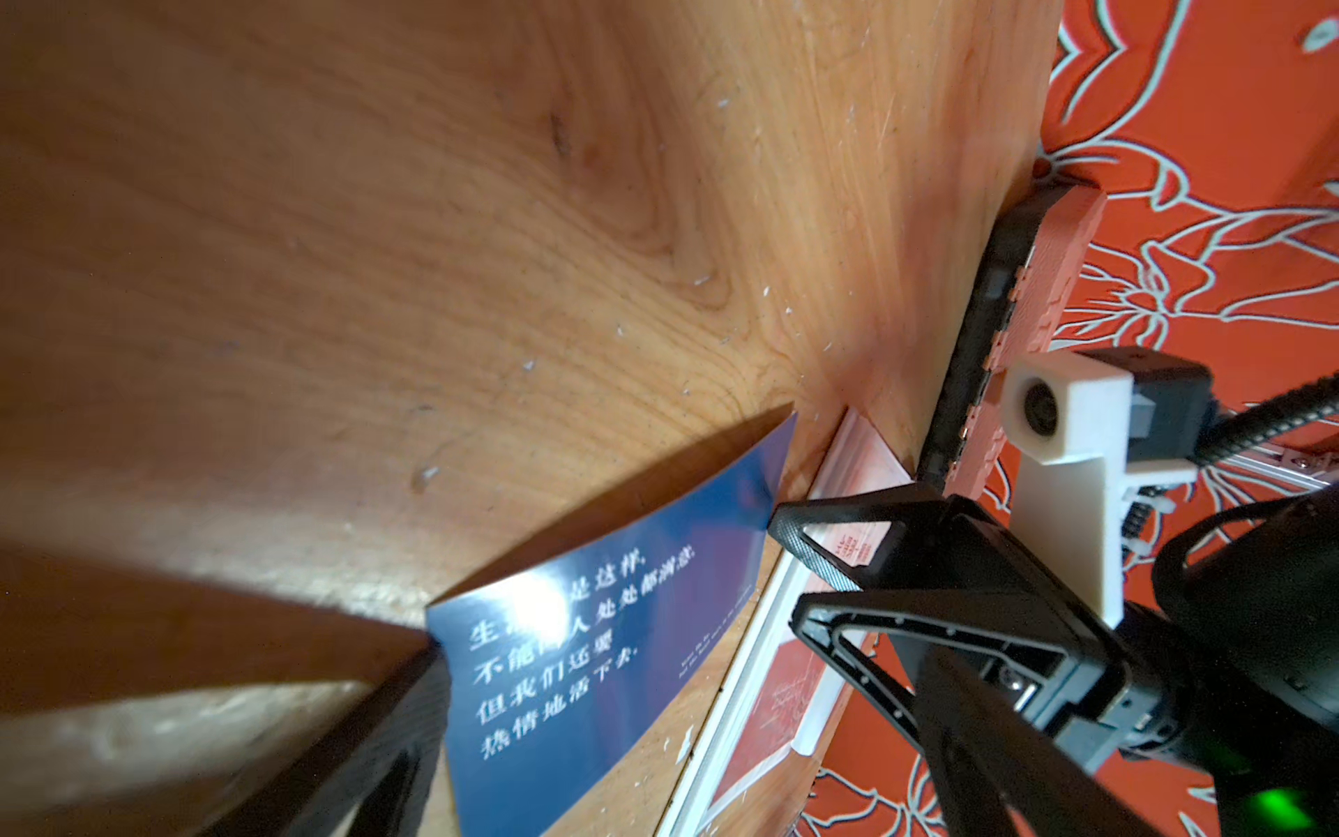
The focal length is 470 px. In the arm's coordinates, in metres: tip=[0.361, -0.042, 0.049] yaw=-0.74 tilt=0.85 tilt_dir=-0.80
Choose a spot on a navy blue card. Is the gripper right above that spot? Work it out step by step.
Navy blue card: at (579, 643)
Where the gripper would land: (573, 577)
Gap right in the picture ≈ -0.001 m
Gap up in the picture ≈ -0.023 m
Picture right, in the arm's axes = (cos(yaw), sin(yaw)) = (cos(-0.74), sin(-0.74)) = (0.738, -0.674)
Picture up, in the arm's axes = (-sin(yaw), cos(yaw)) = (0.674, 0.738)
Move = gap right · picture right + gap up · picture up = -0.001 · (0.738, -0.674) + (-0.023) · (0.674, 0.738) = (-0.016, -0.016) m
Target = tip + move = (0.361, -0.042) + (-0.016, -0.016) = (0.345, -0.058) m
Distance to move = √((-0.016)² + (-0.016)²) = 0.023 m
Lined up (within 0.02 m)? 0.023 ≥ 0.02, so no
